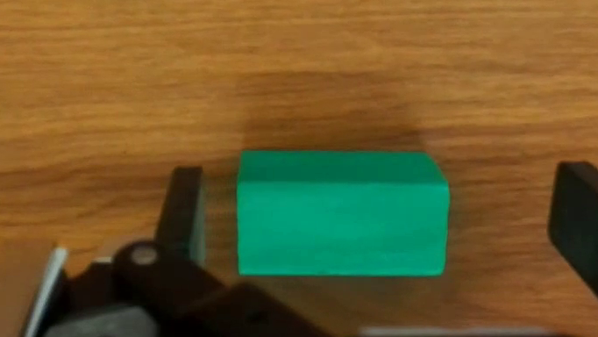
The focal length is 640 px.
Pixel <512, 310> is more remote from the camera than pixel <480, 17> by 3.5 cm.
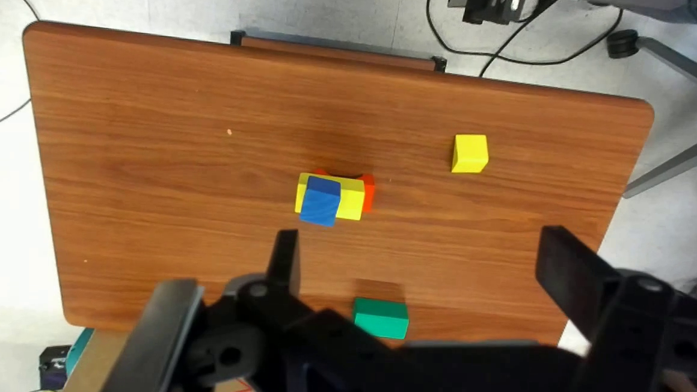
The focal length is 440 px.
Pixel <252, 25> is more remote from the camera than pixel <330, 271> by 61.9 cm.
